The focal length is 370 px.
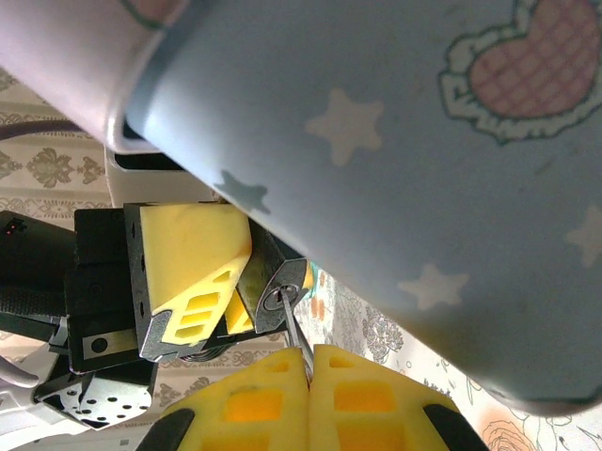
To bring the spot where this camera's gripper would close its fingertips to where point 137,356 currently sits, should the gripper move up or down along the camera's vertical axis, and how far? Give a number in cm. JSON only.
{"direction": "down", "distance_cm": 2.0}

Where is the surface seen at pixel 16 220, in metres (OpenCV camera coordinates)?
(-0.163, -0.003, 0.205)

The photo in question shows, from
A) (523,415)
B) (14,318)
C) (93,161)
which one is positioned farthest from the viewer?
(93,161)

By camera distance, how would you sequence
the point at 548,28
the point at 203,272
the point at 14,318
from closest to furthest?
1. the point at 548,28
2. the point at 203,272
3. the point at 14,318

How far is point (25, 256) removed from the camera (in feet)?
0.640

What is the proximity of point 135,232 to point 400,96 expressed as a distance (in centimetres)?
10.7

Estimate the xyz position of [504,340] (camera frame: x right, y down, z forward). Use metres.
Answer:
(0.027, 0.016, 0.050)

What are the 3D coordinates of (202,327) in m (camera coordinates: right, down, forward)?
(-0.036, 0.037, 0.132)

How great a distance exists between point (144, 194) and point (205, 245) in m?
0.094

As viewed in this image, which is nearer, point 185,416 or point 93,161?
point 185,416

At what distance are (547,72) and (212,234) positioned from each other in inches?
3.44

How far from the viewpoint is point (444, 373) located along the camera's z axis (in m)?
0.202

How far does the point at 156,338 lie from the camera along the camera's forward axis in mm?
124

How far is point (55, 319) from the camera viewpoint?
21.0cm

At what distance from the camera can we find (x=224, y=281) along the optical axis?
0.109 metres

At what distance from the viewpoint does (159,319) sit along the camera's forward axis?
0.113 metres

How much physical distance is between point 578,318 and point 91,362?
0.538 ft

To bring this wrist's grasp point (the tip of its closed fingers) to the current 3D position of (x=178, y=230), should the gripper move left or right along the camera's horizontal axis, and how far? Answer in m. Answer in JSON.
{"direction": "left", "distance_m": 0.039}

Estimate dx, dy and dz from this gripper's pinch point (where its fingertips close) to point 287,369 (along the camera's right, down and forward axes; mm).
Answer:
(-5, -5, -16)

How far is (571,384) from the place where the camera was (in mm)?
51

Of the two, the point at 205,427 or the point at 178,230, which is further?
the point at 178,230

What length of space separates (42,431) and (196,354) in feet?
0.647

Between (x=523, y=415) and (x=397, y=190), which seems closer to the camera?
(x=397, y=190)

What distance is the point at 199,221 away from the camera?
0.356ft

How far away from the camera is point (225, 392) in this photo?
0.227 ft

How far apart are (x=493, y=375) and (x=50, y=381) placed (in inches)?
11.40

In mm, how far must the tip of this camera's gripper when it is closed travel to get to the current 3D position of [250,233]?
40
